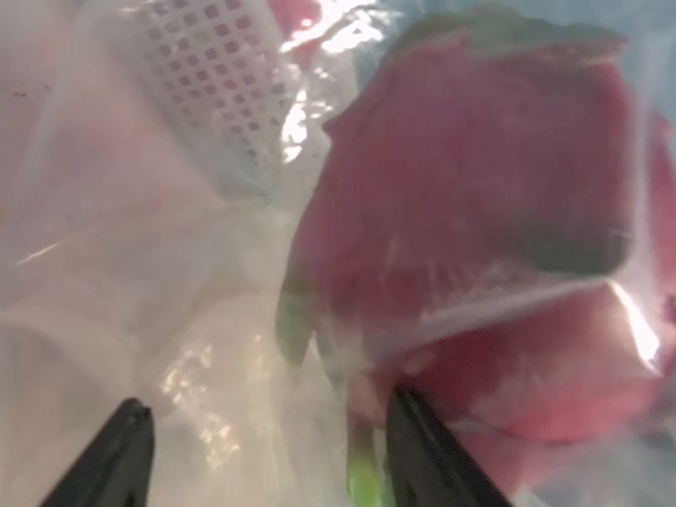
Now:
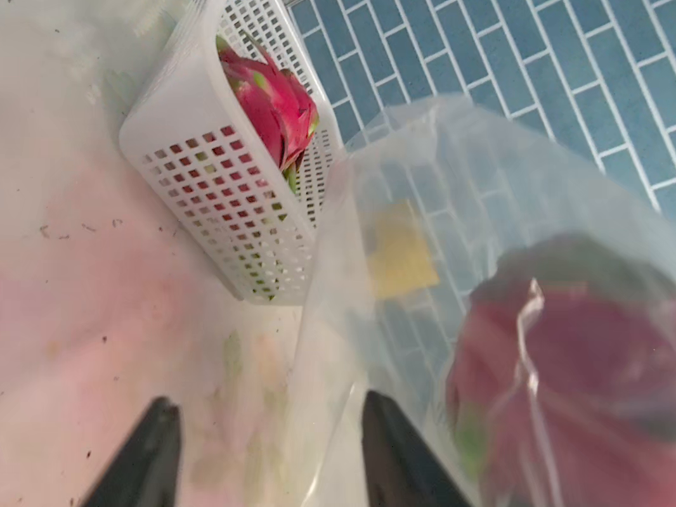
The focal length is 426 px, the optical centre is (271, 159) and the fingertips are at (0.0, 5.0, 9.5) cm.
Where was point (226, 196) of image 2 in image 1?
[221, 77]
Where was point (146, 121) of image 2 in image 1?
out of view
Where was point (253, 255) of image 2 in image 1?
[248, 152]
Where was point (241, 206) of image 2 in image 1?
[237, 89]
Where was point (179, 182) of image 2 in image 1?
[167, 56]
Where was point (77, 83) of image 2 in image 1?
out of view
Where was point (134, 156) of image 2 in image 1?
[112, 21]
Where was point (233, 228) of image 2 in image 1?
[226, 118]
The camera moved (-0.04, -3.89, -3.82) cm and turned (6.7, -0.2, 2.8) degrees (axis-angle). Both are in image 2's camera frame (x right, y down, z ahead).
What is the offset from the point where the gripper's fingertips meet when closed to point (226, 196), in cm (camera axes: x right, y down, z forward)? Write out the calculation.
Same point in image 1: (221, 77)
Lens distortion: small, but non-square pixels can throw off triangulation
Estimated depth ≈ 28.7 cm
Right of the camera ≈ -3.0 cm
Down from the camera ≈ 2.3 cm
From the fingertips = (right, down, depth) - fingertips = (-3.0, 2.3, 28.7) - (0.0, 5.0, 9.5) = (-3.0, -2.7, 19.2) cm
Between the fingers? no
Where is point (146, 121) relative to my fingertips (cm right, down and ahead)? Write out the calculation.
Same point in image 1: out of view, so can't triangulate
Estimated depth ≈ 27.2 cm
Right of the camera ≈ -7.9 cm
Down from the camera ≈ -2.3 cm
From the fingertips = (right, down, depth) - fingertips = (-7.9, -2.3, 27.2) - (0.0, 5.0, 9.5) = (-7.9, -7.3, 17.7) cm
Between the fingers? no
